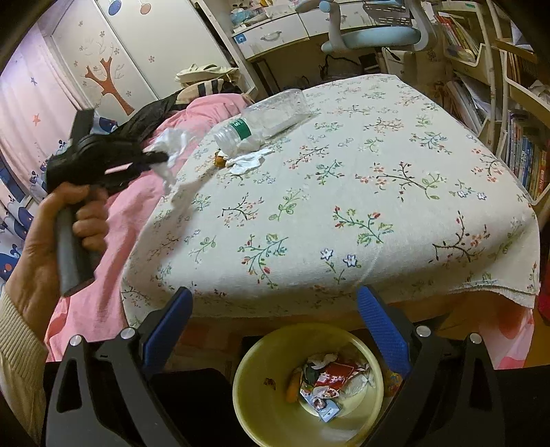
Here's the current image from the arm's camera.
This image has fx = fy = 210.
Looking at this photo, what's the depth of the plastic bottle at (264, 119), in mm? 292 mm from the camera.
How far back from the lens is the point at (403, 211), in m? Its depth is about 0.136 m.
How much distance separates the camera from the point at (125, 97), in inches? I'd say 41.5 in.
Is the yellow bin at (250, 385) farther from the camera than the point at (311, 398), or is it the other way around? The point at (311, 398), I'd say.
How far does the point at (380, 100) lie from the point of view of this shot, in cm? Somewhere near 27.5 cm.
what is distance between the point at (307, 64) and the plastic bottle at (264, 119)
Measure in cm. Estimated: 156.9 cm.
